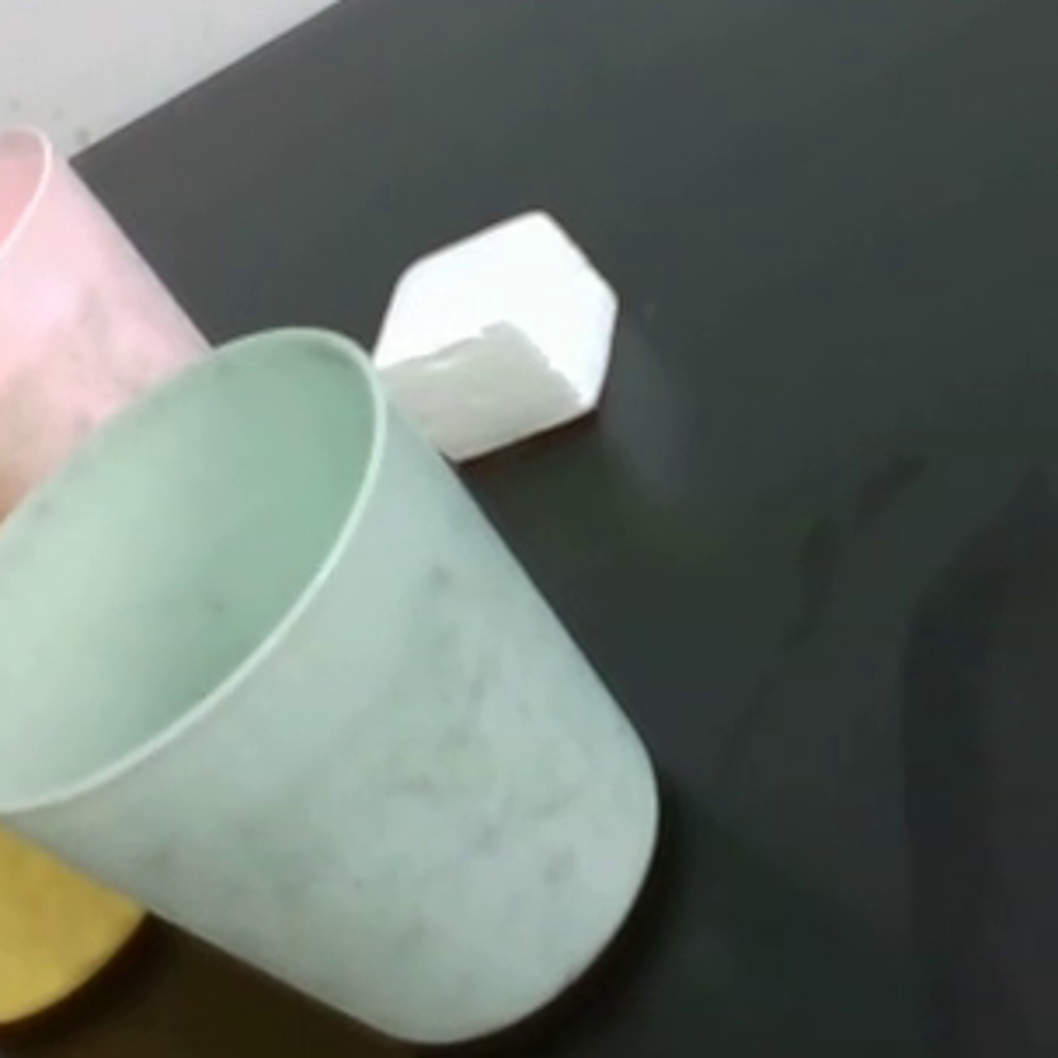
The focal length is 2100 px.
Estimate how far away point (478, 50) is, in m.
0.51
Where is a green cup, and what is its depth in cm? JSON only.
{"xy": [248, 669], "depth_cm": 24.7}
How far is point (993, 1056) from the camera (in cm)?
25.4
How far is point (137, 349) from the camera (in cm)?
40.5
